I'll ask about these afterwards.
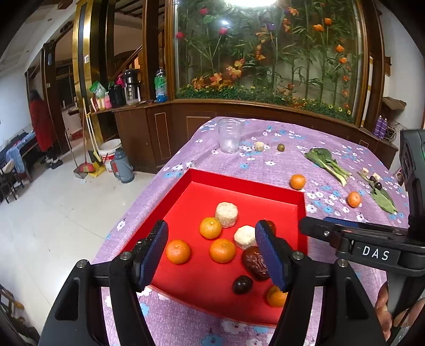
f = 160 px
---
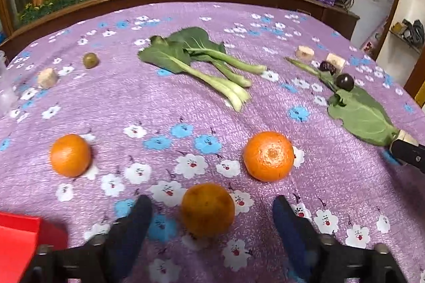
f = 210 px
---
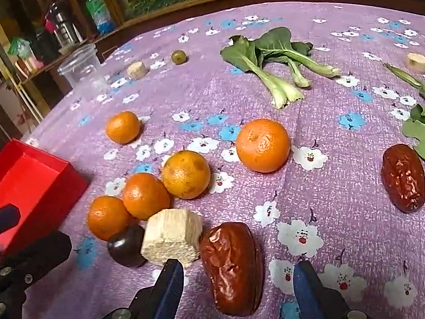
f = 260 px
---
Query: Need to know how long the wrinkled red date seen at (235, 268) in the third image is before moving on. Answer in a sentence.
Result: I'd say 47 mm.
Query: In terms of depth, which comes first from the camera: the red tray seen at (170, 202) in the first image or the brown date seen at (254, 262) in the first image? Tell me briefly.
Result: The brown date, by the look of it.
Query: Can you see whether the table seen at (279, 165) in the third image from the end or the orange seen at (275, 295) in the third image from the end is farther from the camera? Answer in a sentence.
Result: I'd go with the table.
